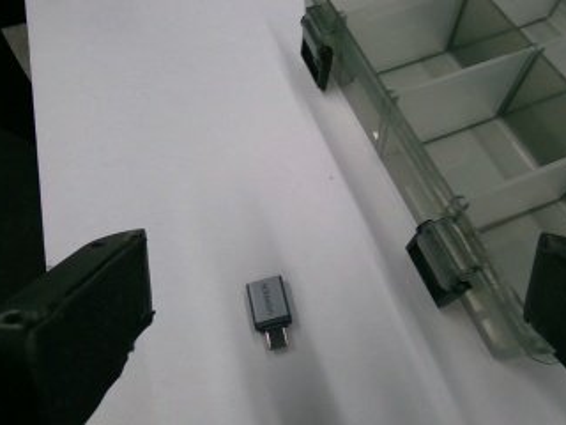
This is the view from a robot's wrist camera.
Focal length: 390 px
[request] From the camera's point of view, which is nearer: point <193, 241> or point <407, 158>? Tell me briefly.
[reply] Point <407, 158>, it seems.
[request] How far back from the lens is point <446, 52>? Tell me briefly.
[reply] 20.0 centimeters, roughly.
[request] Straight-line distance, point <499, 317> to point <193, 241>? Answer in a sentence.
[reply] They're about 12.1 centimeters apart.
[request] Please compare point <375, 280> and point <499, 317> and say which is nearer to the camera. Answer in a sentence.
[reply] That would be point <499, 317>.
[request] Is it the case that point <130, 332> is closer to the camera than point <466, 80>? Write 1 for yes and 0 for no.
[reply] 1
